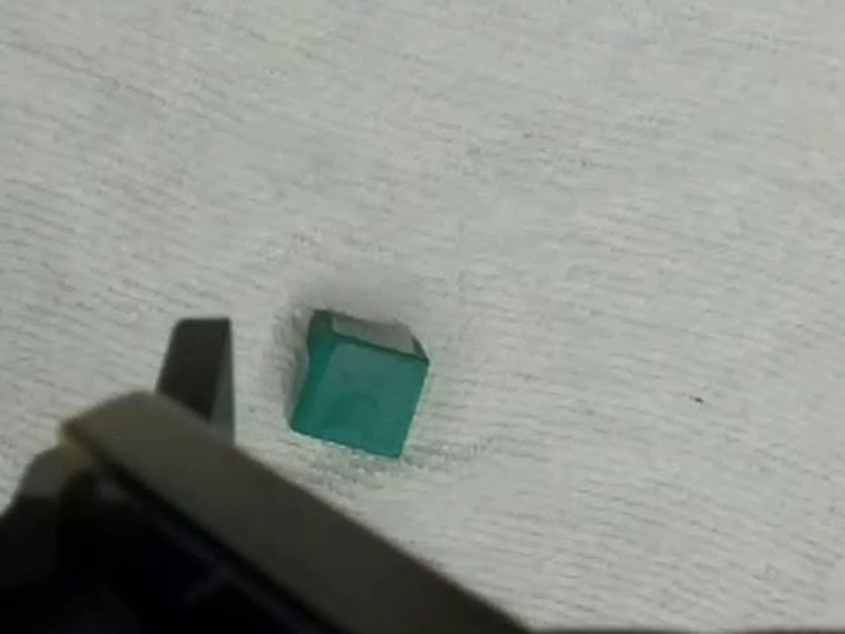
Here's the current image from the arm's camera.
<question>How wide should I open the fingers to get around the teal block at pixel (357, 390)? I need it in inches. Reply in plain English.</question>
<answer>It measures about 1.4in.</answer>
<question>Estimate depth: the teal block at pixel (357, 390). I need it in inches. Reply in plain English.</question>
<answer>It's roughly 14.3in from the lens.</answer>
